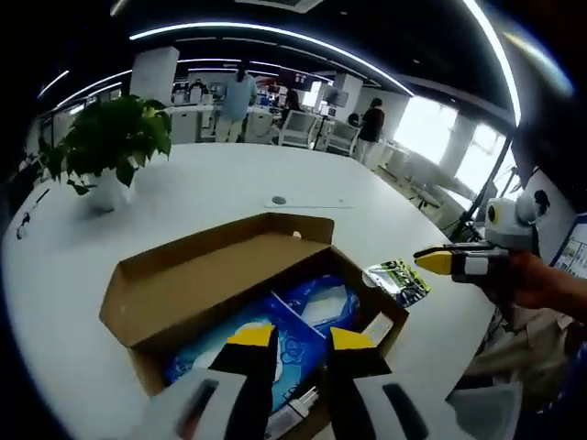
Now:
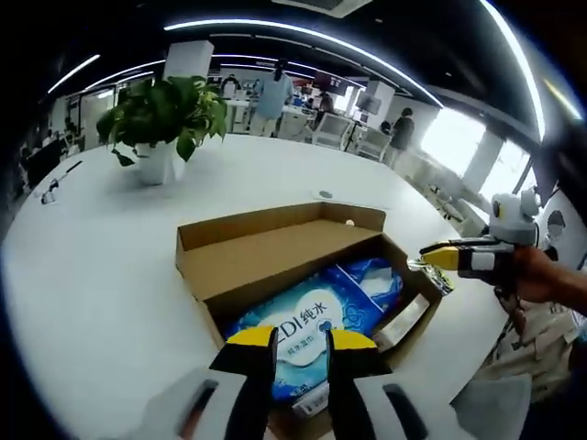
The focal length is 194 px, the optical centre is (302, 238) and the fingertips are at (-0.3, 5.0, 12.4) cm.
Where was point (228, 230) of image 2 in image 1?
[166, 259]
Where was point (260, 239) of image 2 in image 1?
[200, 264]
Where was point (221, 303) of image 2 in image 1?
[151, 347]
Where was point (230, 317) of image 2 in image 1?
[168, 355]
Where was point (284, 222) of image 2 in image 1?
[228, 240]
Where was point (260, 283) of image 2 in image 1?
[192, 320]
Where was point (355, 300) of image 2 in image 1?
[295, 331]
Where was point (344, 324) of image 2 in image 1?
[283, 361]
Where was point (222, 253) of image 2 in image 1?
[157, 287]
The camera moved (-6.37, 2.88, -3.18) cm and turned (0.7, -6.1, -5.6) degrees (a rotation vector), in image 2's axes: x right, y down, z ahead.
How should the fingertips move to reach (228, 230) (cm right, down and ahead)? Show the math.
Same point in image 1: (166, 259)
Lens distortion: too large to triangulate
Depth ≈ 30.0 cm
Right of the camera ≈ -12.0 cm
Down from the camera ≈ -1.3 cm
Offset = (right, down, depth) − fingertips = (-12.0, -1.3, 30.0) − (-0.3, 5.0, 12.4) = (-11.7, -6.3, 17.6) cm
If I closed now, would that point be between the fingertips? no
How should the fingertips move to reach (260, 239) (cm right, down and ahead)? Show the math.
Same point in image 1: (200, 264)
Lens distortion: too large to triangulate
Depth ≈ 30.0 cm
Right of the camera ≈ -6.7 cm
Down from the camera ≈ 0.2 cm
Offset = (right, down, depth) − fingertips = (-6.7, 0.2, 30.0) − (-0.3, 5.0, 12.4) = (-6.4, -4.8, 17.6) cm
If I closed now, would that point be between the fingertips? no
